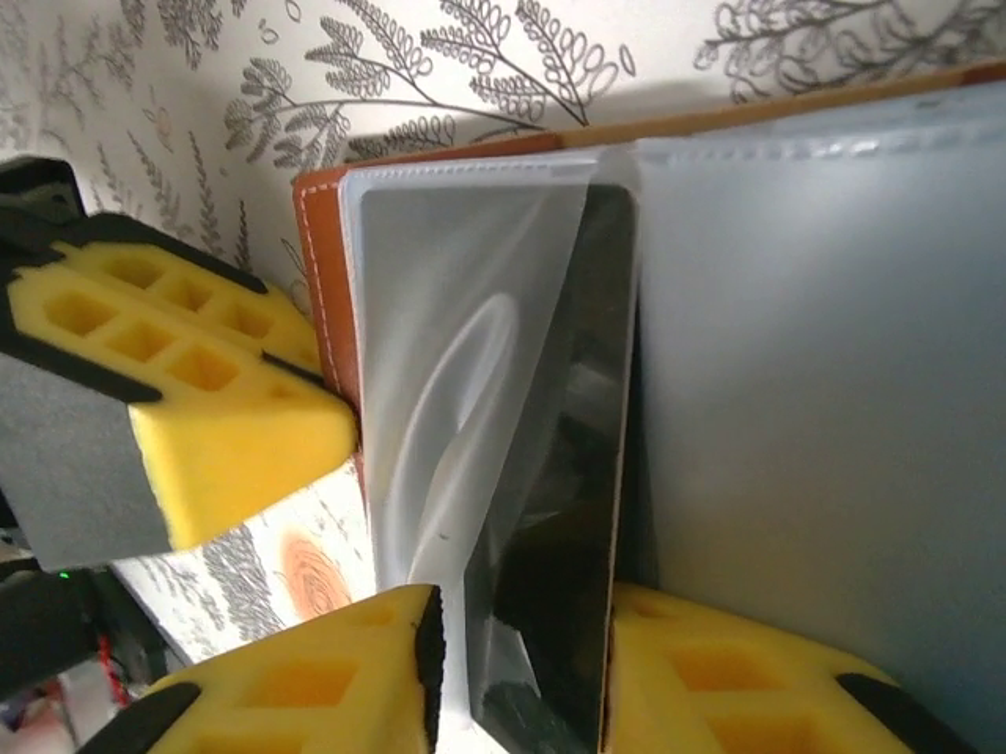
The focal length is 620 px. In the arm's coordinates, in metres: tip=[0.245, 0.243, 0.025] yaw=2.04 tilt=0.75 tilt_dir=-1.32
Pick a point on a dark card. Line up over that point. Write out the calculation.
Dark card: pixel (566, 472)
Where the gripper would land: (515, 610)
Gap right in the picture ≈ 0.008 m
Gap up in the picture ≈ 0.024 m
Picture right, in the arm's axes = (cos(yaw), sin(yaw)) = (cos(2.04), sin(2.04)) = (-0.452, 0.892)
Picture up, in the arm's axes = (-sin(yaw), cos(yaw)) = (-0.892, -0.452)
Move = gap right · picture right + gap up · picture up = 0.008 · (-0.452, 0.892) + 0.024 · (-0.892, -0.452) = (-0.025, -0.004) m
Goal = tip + move = (0.245, 0.243) + (-0.025, -0.004) = (0.220, 0.239) m
Length of the move = √((-0.025)² + (-0.004)²) = 0.025 m
Lined up before the move (within 0.02 m)? 0.025 ≥ 0.02, so no
